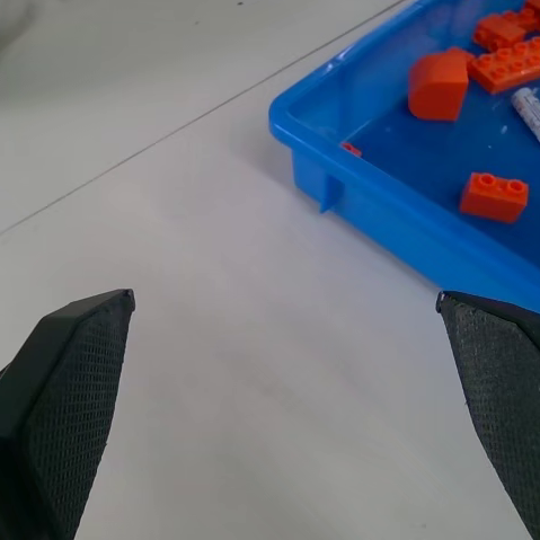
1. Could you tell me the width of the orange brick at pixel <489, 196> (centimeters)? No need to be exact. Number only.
2
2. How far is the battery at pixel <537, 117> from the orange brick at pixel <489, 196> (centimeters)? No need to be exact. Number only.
8
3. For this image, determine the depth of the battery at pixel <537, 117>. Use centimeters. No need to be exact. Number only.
27
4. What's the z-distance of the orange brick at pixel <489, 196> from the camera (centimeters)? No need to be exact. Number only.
24
